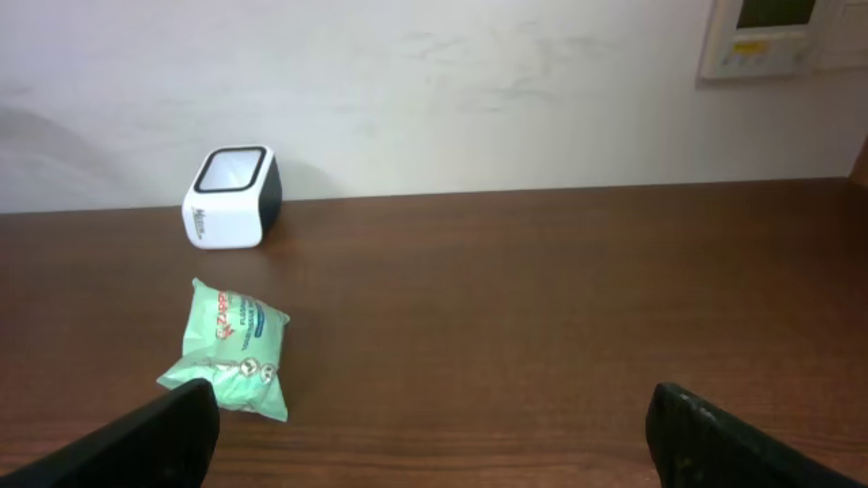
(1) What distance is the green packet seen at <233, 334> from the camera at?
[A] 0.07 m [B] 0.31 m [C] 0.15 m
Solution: B
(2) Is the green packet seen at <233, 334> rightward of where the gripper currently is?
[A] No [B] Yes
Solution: A
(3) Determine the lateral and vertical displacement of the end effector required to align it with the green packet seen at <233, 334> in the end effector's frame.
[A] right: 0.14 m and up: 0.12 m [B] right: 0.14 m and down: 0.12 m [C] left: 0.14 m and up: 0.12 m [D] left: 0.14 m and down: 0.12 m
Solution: D
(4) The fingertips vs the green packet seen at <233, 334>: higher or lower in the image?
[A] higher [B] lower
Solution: B
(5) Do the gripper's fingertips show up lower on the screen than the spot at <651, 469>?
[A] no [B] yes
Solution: A
